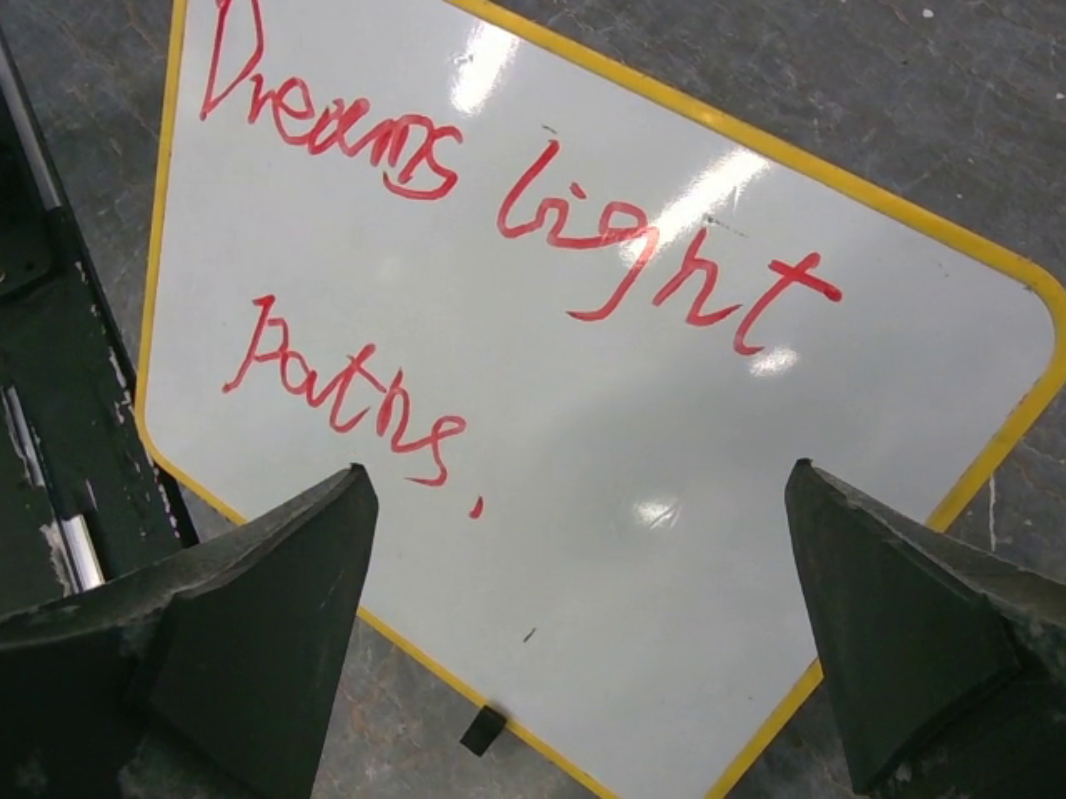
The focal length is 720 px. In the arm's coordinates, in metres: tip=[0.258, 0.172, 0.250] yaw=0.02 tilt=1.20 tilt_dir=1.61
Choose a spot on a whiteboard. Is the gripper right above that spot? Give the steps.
Whiteboard: pixel (522, 290)
Spot straight below the gripper: (607, 555)
Gap right in the image ~ -0.029 m
Gap up in the image ~ 0.091 m
Image right, in the arm's axes = (cos(yaw), sin(yaw)) = (cos(0.02), sin(0.02)) = (1.000, 0.020)
Image up, in the arm's axes = (-sin(yaw), cos(yaw)) = (-0.020, 1.000)
Move = gap right * image right + gap up * image up = -0.029 * (1.000, 0.020) + 0.091 * (-0.020, 1.000) = (-0.031, 0.090) m
Goal = tip + move = (0.258, 0.172) + (-0.031, 0.090) = (0.227, 0.262) m
Distance to move = sqrt((-0.031)**2 + 0.090**2) = 0.095 m
Lined up (within 0.02 m)? 0.095 >= 0.02, so no
